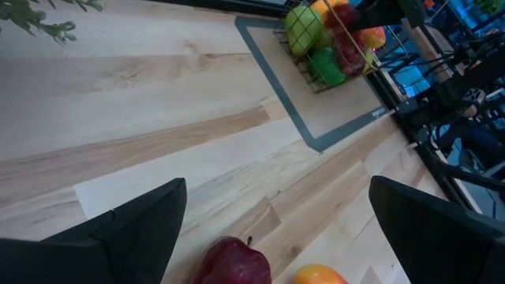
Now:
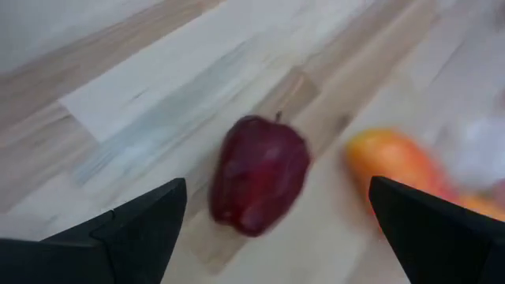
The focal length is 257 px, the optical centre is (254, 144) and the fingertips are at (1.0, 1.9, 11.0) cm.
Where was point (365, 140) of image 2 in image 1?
[310, 274]
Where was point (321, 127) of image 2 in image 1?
[277, 253]
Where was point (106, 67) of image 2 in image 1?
[124, 166]
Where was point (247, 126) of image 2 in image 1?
[227, 247]
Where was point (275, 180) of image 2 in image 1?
out of view
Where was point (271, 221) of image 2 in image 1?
out of view
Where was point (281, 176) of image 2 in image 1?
out of view
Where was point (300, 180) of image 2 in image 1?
out of view
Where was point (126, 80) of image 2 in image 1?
[136, 180]
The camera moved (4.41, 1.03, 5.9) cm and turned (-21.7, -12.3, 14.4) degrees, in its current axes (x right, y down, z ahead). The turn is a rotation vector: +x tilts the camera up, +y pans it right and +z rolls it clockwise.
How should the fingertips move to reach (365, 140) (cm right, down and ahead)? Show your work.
Same point in image 1: (310, 274)
Lens distortion: small
Without the rotation = (310, 274) rotated by (21.7, 12.3, -14.4) degrees = (382, 149)
Disparity in x = 382 − 365 = 17 px
Pixels from centre = 382 − 254 = 128 px
Depth = (focal length × move right − pixels from centre × move ahead) ÷ disparity = (257 × 4.41 − 128 × 5.9) ÷ 17 = (1133.37 − 755.2) ÷ 17 = 378.17 ÷ 17 = 22.2 cm
Right of the camera = (x − centre x) × depth ÷ focal length = (365 − 254) × 22.2 ÷ 257 = 9.6 cm
Down from the camera = (y − centre y) × depth ÷ focal length = (140 − 144) × 22.2 ÷ 257 = -0.3 cm
From the fingertips = (right, down, depth) − fingertips = (9.6, -0.3, 22.2) − (1.0, 1.9, 11.0) = (8.6, -2.2, 11.2) cm
Between the fingers? no
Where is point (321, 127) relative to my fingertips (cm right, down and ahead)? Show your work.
Same point in image 1: (277, 253)
Lens distortion: small
Without the rotation = (277, 253) rotated by (21.7, 12.3, -14.4) degrees = (345, 137)
Disparity in x = 345 − 321 = 24 px
Pixels from centre = 345 − 254 = 91 px
Depth = (focal length × move right − pixels from centre × move ahead) ÷ disparity = (257 × 4.41 − 91 × 5.9) ÷ 24 = (1133.37 − 536.9) ÷ 24 = 596.47 ÷ 24 = 24.9 cm
Right of the camera = (x − centre x) × depth ÷ focal length = (321 − 254) × 24.9 ÷ 257 = 6.5 cm
Down from the camera = (y − centre y) × depth ÷ focal length = (127 − 144) × 24.9 ÷ 257 = -1.6 cm
From the fingertips = (right, down, depth) − fingertips = (6.5, -1.6, 24.9) − (1.0, 1.9, 11.0) = (5.5, -3.5, 13.9) cm
Between the fingers? no
